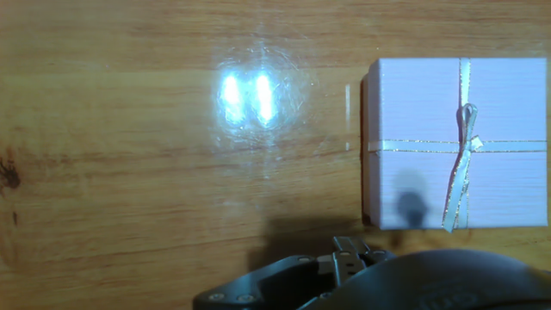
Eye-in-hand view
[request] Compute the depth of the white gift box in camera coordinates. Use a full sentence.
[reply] The estimated depth of the white gift box from the camera is 33.7 cm.
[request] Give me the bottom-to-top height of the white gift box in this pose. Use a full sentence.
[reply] As it sits, the white gift box is 8.2 cm tall.
